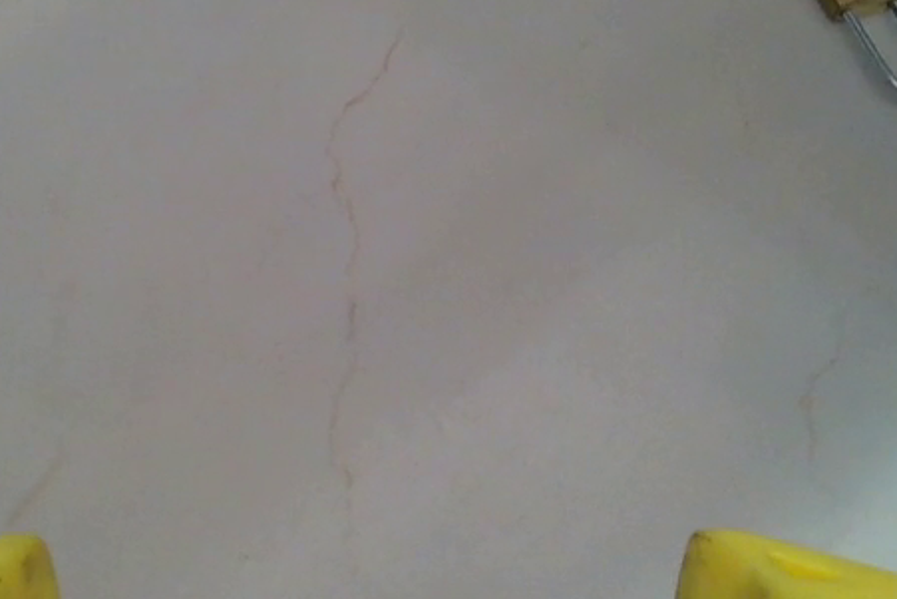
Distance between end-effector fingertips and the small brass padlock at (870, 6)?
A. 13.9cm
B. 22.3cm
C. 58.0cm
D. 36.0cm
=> D. 36.0cm
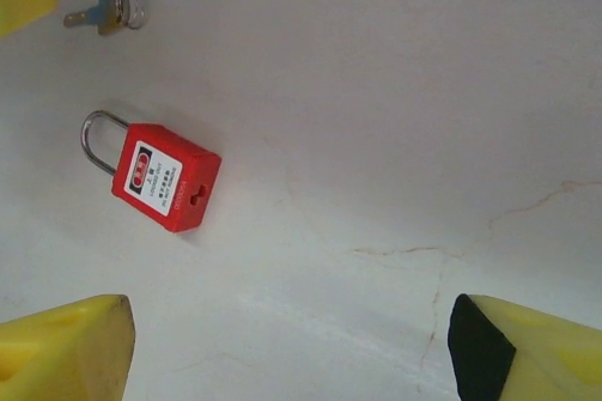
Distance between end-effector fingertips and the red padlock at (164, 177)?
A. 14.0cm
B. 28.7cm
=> A. 14.0cm
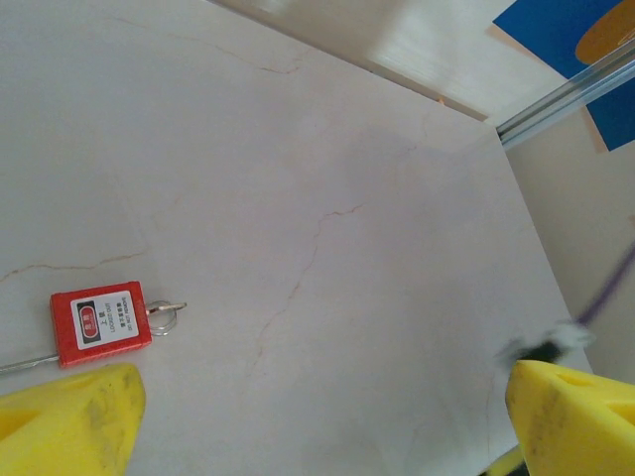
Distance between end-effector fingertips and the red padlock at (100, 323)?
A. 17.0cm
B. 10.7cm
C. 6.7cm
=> A. 17.0cm
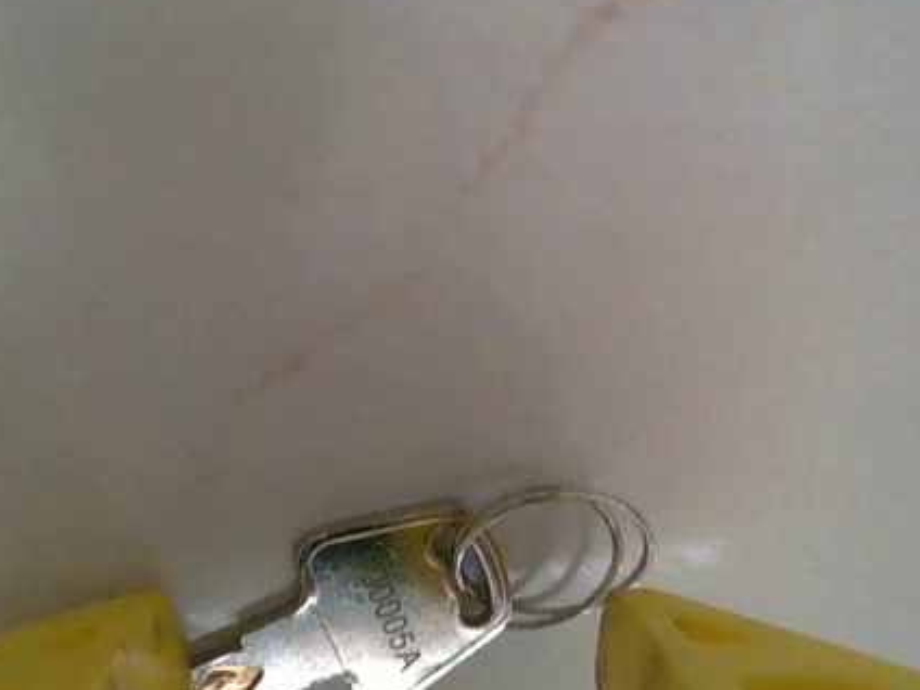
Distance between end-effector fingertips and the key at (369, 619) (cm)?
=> 0.4cm
